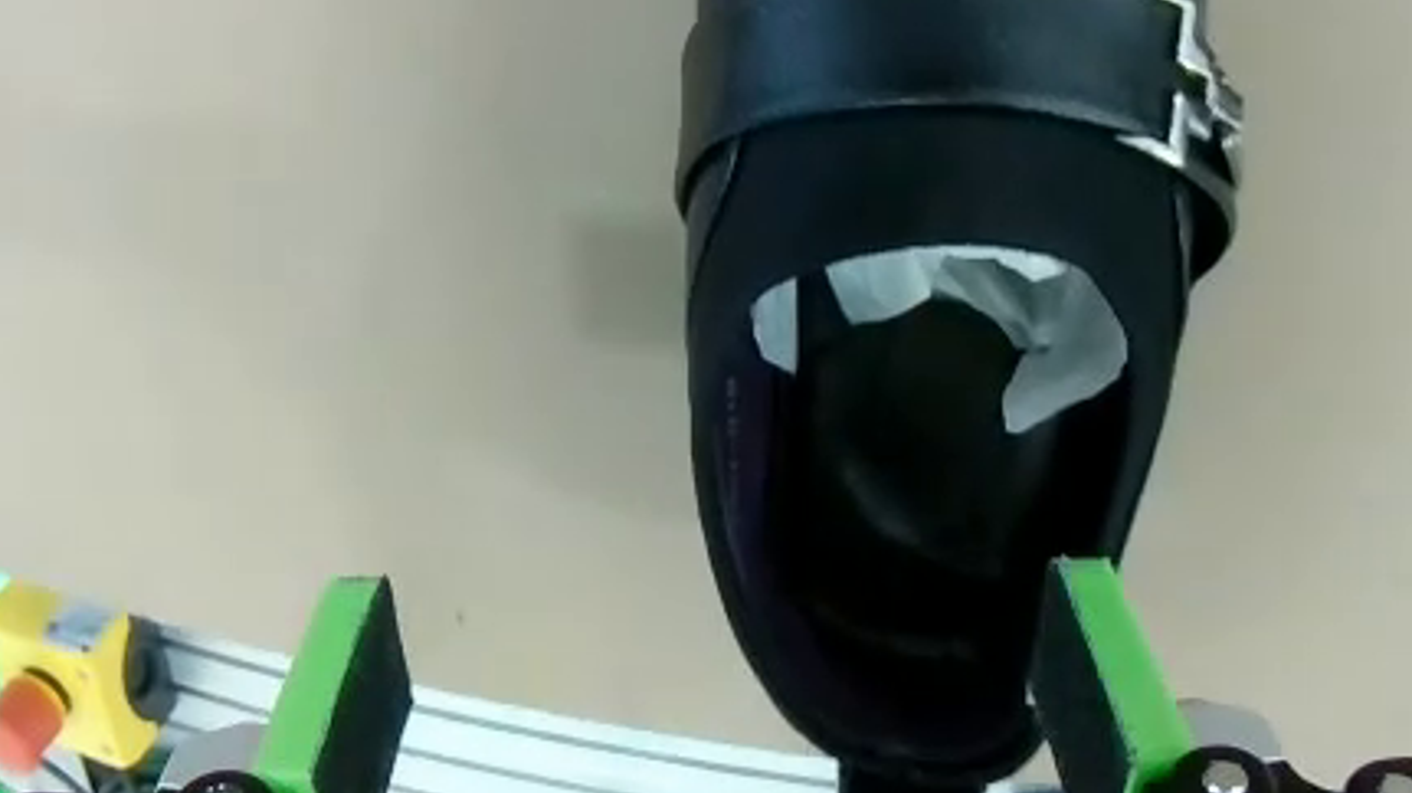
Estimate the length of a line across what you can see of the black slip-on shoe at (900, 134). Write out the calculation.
Real span ≈ 7.9 cm
Edges: (683, 134), (1240, 134)
Span in pixels = 1240 − 683 = 557 px
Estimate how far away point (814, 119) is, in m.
0.148
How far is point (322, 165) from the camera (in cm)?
25.7
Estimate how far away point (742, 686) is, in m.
0.293
